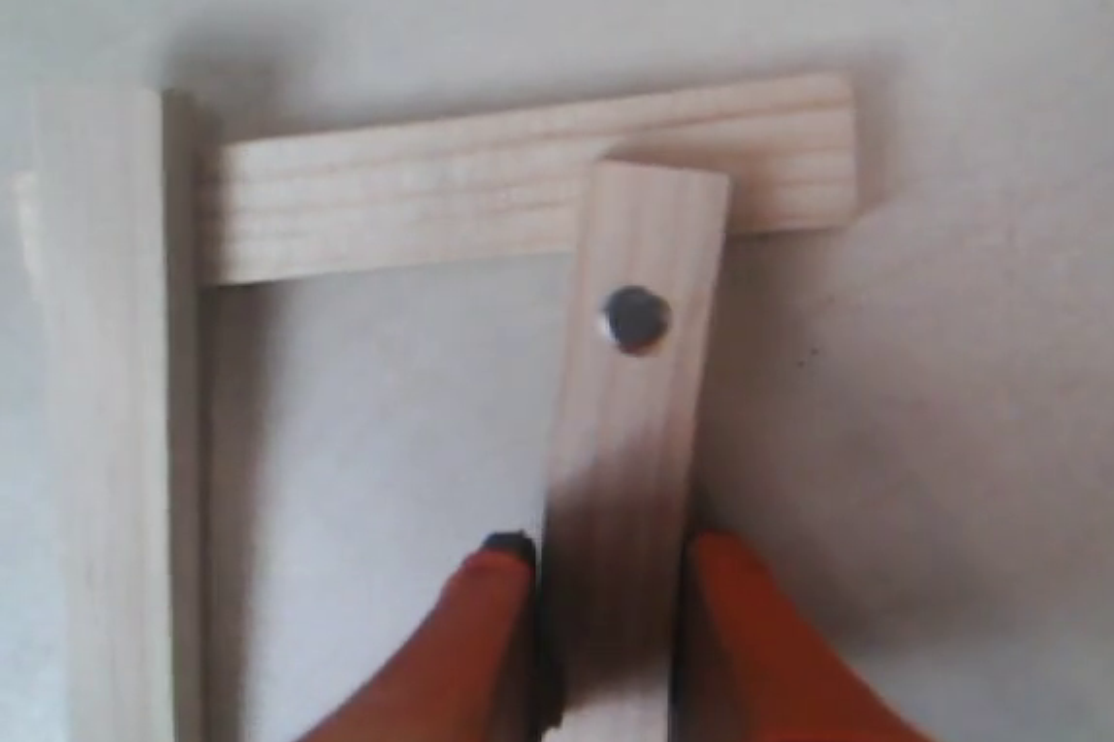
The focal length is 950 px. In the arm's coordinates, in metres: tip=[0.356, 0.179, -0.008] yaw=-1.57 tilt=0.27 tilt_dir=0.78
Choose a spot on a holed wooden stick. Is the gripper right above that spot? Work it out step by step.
Holed wooden stick: pixel (633, 406)
Spot straight below the gripper: (614, 603)
Error right in the picture ≈ 0.003 m
Error up in the picture ≈ 0.028 m
Picture right, in the arm's axes = (cos(yaw), sin(yaw)) = (cos(-1.57), sin(-1.57)) = (0.001, -1.000)
Picture up, in the arm's axes = (-sin(yaw), cos(yaw)) = (1.000, 0.001)
Move = error right × picture right + error up × picture up = 0.003 × (0.001, -1.000) + 0.028 × (1.000, 0.001) = (0.028, -0.003) m
Target = tip + move = (0.356, 0.179) + (0.028, -0.003) = (0.384, 0.176) m
Distance to move = √(0.028² + (-0.003)²) = 0.028 m
Lined up (within 0.02 m)? 0.028 ≥ 0.02, so no
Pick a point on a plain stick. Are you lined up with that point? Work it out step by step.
Plain stick: pixel (389, 197)
Spot straight below the gripper: (614, 603)
Error right in the picture ≈ -0.029 m
Error up in the picture ≈ 0.050 m
Picture right, in the arm's axes = (cos(yaw), sin(yaw)) = (cos(-1.57), sin(-1.57)) = (0.001, -1.000)
Picture up, in the arm's axes = (-sin(yaw), cos(yaw)) = (1.000, 0.001)
Move = error right × picture right + error up × picture up = -0.029 × (0.001, -1.000) + 0.050 × (1.000, 0.001) = (0.050, 0.029) m
Target = tip + move = (0.356, 0.179) + (0.050, 0.029) = (0.406, 0.208) m
Distance to move = √(0.050² + 0.029²) = 0.058 m
Lined up (within 0.02 m)? 0.058 ≥ 0.02, so no
